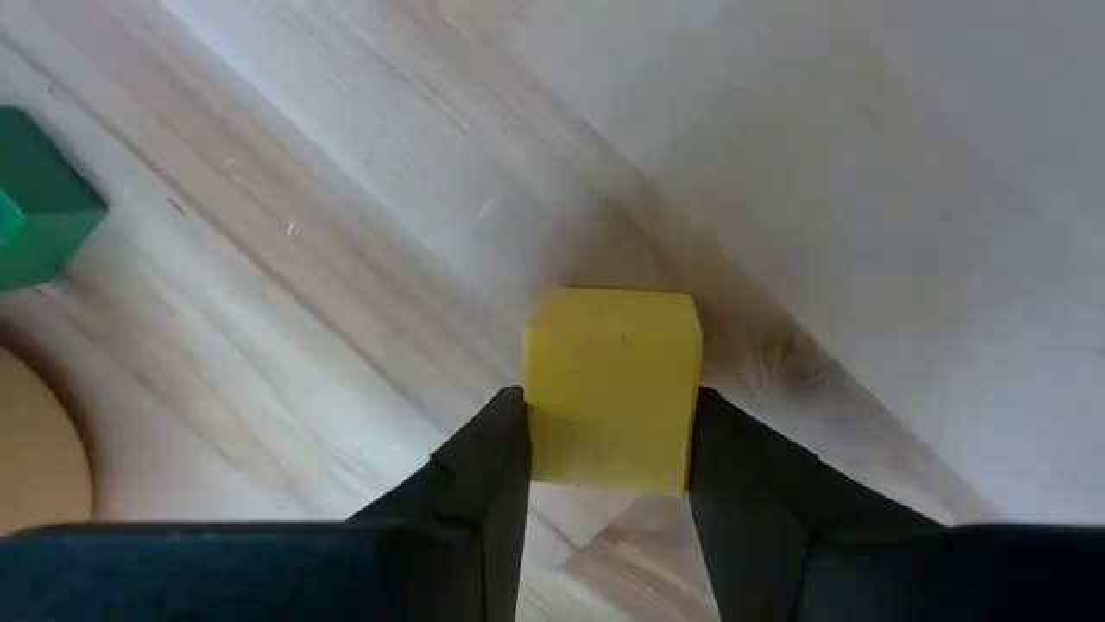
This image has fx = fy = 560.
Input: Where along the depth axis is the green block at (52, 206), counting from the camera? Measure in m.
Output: 0.127 meters, roughly.
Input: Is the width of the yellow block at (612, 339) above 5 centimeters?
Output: no
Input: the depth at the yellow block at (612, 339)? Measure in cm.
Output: Roughly 9.2 centimeters.
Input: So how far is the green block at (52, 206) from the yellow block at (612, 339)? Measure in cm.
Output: About 13.3 centimeters.
